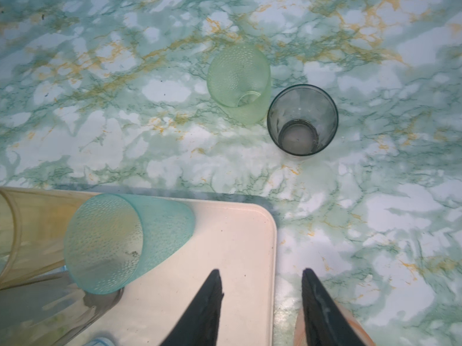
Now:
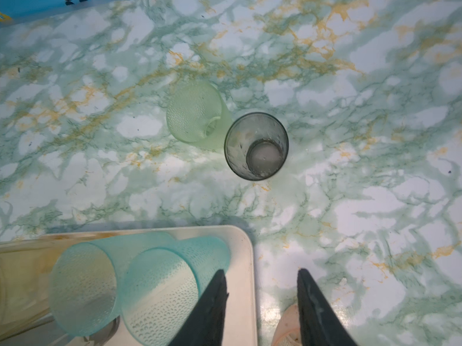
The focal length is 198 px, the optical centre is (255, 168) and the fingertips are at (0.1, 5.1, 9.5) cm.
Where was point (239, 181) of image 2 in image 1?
[268, 160]
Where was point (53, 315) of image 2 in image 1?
[65, 269]
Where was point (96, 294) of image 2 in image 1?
[109, 255]
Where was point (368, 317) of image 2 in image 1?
[392, 318]
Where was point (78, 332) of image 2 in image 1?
[93, 289]
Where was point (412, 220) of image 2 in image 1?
[448, 224]
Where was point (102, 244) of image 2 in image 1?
[129, 198]
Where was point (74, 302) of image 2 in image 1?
[88, 258]
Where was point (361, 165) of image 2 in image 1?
[399, 160]
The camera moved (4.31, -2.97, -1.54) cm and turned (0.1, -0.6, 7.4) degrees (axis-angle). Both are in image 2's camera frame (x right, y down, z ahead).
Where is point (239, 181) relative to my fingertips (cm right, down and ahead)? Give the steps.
Same point in image 1: (268, 160)
Lens distortion: small
Without the rotation = (268, 160) rotated by (-0.1, 0.6, -7.4) degrees = (269, 159)
Disparity in x = 269 - 239 = 30 px
Pixels from centre = 269 - 255 = 14 px
Depth = (focal length * move right - pixels from centre * move ahead) / disparity = (198 * 4.31 - 14 * (-1.54)) / 30 = (853.38 - (-21.56)) / 30 = 874.94 / 30 = 29.2 cm
Right of the camera ~ -2.3 cm
Down from the camera ~ 1.7 cm
Offset = (right, down, depth) - fingertips = (-2.3, 1.7, 29.2) - (0.1, 5.1, 9.5) = (-2.4, -3.4, 19.7) cm
Is that point where the fingertips would close? no
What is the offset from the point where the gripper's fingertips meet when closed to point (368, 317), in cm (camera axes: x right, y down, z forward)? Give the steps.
Same point in image 1: (392, 318)
Lens distortion: small
Without the rotation = (392, 318) rotated by (-0.1, 0.6, -7.4) degrees = (414, 301)
Disparity in x = 414 - 368 = 46 px
Pixels from centre = 414 - 255 = 159 px
Depth = (focal length * move right - pixels from centre * move ahead) / disparity = (198 * 4.31 - 159 * (-1.54)) / 46 = (853.38 - (-244.86)) / 46 = 1098.24 / 46 = 23.9 cm
Right of the camera ~ 13.7 cm
Down from the camera ~ 16.9 cm
Offset = (right, down, depth) - fingertips = (13.7, 16.9, 23.9) - (0.1, 5.1, 9.5) = (13.6, 11.8, 14.4) cm
Is that point where the fingertips would close? no
